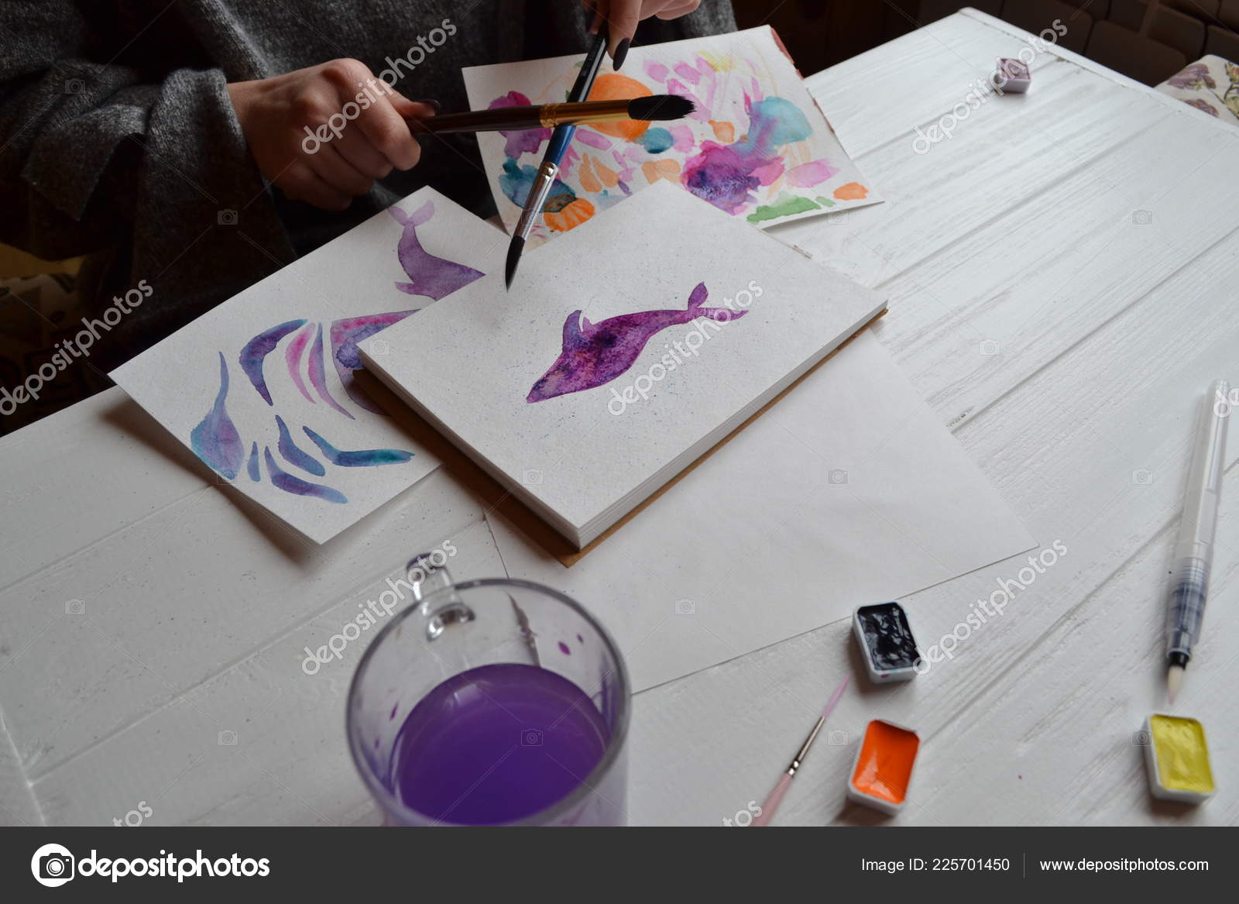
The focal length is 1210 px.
camera-to-glass cup at column 492, row 709 distance: 34 cm
the white water brush pen at column 1196, row 536 z-depth: 40 cm
camera-to-orange watercolor pan at column 883, row 767 distance: 36 cm
the thin paintbrush at column 559, row 115 observed depth: 51 cm
distance camera to the pink paintbrush at column 797, row 761: 36 cm
which nearer pixel column 278, row 756 or pixel column 596, row 357: Pixel column 278, row 756
straight-line distance the orange watercolor pan at column 883, row 767 to the thin paintbrush at column 559, row 115: 30 cm
